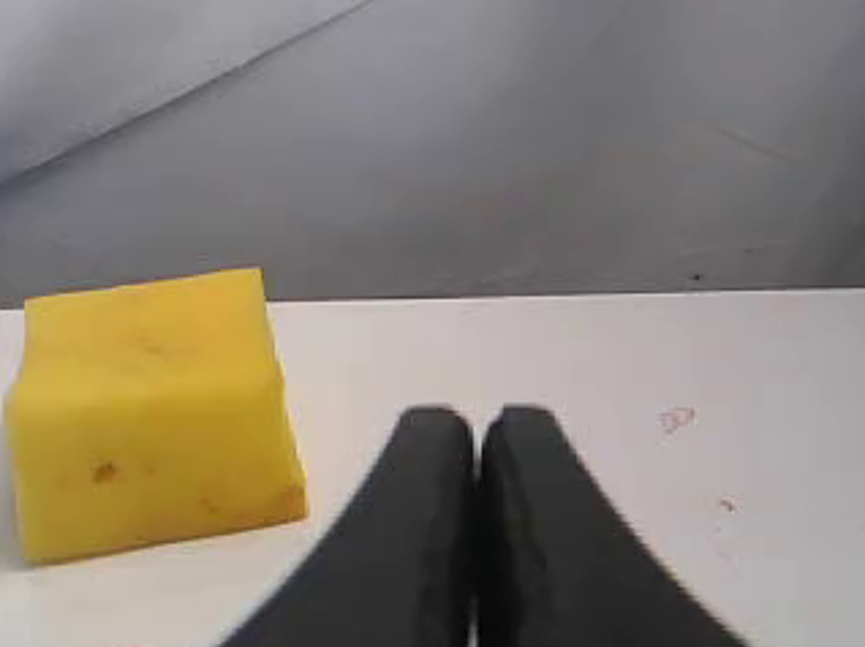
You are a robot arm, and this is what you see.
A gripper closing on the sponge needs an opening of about 0.099 meters.
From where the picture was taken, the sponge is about 0.503 meters away.
